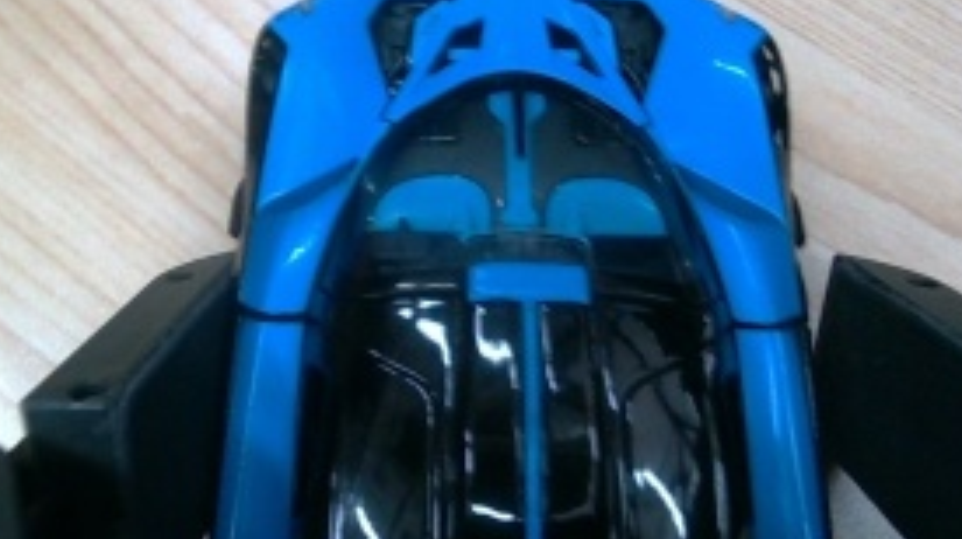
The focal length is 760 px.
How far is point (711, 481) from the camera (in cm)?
7.3
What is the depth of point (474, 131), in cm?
8.4
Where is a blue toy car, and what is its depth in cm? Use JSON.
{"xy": [526, 502], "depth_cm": 7.1}
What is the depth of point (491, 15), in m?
0.087
